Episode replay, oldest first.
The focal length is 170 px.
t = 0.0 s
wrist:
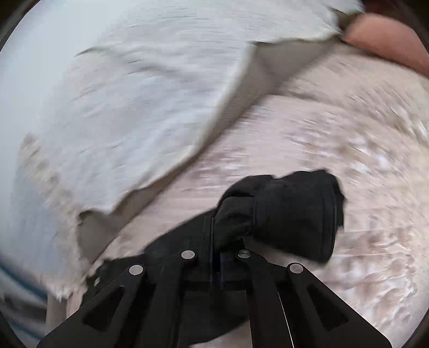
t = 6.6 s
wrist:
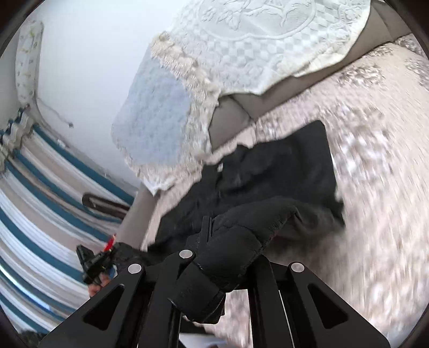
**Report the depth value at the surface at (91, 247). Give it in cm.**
114.7 centimetres

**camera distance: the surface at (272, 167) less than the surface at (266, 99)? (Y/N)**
Y

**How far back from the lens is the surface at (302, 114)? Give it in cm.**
36.3 centimetres

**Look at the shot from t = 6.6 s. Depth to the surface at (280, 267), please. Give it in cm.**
7.3 centimetres

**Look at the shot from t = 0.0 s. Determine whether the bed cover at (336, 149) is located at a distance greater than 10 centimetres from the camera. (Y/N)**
Y

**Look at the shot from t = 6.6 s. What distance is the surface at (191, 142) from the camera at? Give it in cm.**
64.3 centimetres

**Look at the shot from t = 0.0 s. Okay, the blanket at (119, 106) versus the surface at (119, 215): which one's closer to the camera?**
the blanket at (119, 106)

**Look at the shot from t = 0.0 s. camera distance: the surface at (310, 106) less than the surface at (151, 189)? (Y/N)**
Y

